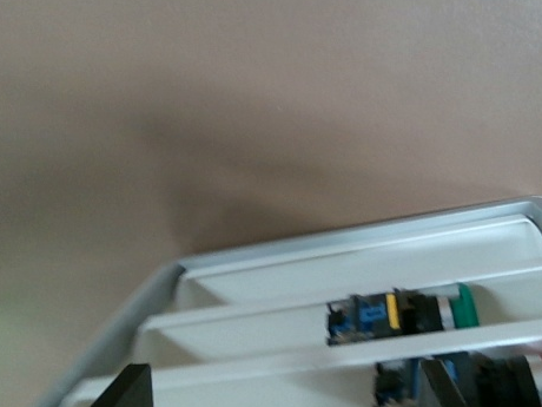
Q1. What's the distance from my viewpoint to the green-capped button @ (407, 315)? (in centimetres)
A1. 22.2 cm.

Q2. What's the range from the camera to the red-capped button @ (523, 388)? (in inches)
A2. 6.0 in.

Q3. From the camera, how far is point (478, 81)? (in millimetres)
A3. 281 mm.

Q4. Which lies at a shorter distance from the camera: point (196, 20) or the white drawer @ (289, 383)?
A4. The white drawer @ (289, 383).

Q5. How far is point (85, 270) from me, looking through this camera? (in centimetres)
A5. 40.0 cm.

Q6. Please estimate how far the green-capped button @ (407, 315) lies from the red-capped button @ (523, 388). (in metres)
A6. 0.073 m.

